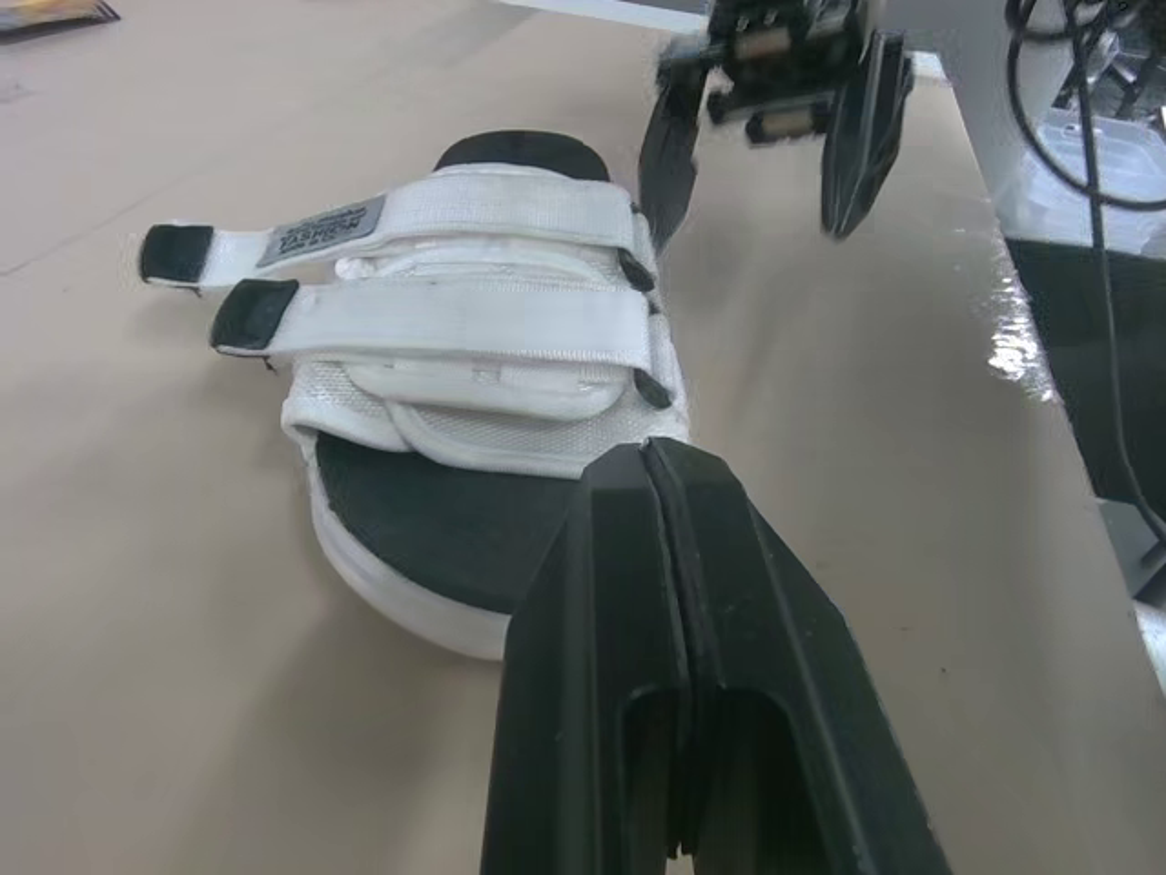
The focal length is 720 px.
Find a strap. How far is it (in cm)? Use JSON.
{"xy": [463, 318], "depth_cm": 16.7}
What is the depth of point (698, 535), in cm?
6.8
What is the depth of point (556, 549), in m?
0.070
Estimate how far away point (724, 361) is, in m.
0.260
